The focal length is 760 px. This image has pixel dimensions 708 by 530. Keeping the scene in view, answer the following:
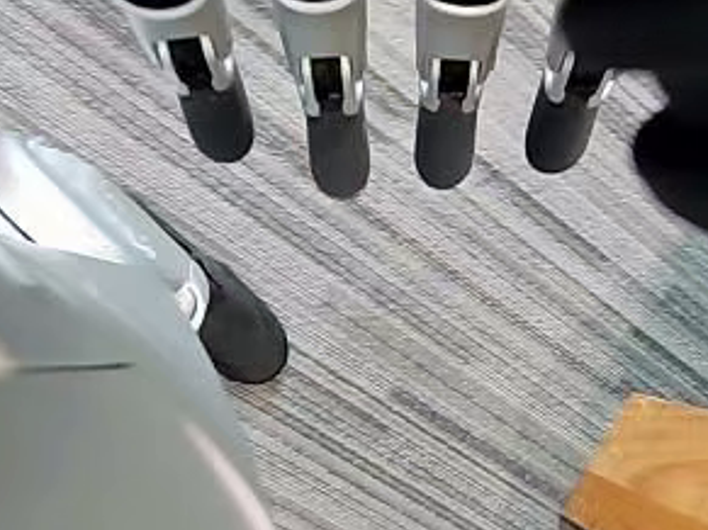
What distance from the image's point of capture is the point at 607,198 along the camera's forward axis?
61.2 cm

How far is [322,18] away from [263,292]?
0.422 m

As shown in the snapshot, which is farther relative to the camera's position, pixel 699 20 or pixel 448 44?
pixel 448 44

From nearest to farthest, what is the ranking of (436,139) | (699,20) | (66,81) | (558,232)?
(699,20) → (436,139) → (66,81) → (558,232)

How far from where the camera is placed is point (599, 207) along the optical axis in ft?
2.006

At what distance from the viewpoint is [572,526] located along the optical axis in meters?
0.608

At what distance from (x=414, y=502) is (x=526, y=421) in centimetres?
11.1

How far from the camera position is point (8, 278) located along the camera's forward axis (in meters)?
0.160

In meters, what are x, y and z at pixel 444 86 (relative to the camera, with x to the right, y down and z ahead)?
(0.020, -0.039, 0.170)

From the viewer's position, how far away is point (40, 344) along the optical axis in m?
0.146

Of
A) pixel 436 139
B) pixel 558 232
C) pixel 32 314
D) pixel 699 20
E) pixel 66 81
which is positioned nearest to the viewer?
pixel 699 20

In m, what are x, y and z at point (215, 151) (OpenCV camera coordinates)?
(-0.031, -0.026, 0.177)

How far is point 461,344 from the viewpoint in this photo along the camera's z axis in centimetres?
59.1

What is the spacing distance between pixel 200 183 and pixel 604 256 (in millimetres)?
323

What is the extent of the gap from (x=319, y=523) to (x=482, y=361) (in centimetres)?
17.7

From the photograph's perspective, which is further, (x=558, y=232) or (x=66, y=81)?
(x=558, y=232)

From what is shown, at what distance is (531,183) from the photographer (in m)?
0.599

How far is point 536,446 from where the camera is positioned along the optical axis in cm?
60.4

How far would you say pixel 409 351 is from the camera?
583 mm

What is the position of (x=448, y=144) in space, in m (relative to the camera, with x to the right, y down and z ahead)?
(0.024, -0.029, 0.189)

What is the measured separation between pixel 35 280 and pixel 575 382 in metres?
0.514

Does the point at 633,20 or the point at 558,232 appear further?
the point at 558,232

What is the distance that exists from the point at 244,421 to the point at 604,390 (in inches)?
11.58
